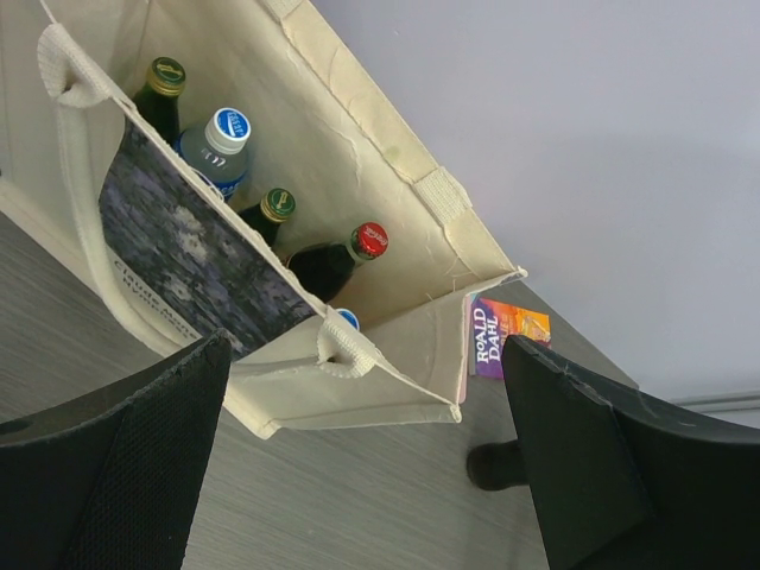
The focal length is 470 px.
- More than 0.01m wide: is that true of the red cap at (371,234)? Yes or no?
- Yes
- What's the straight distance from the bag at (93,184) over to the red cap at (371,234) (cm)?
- About 19.2cm apart.
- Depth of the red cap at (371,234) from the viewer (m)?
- The camera is 0.361m from the red cap at (371,234).
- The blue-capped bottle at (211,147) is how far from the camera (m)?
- The depth is 0.369m.
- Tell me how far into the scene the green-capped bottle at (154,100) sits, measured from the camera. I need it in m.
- Looks like 0.378m.
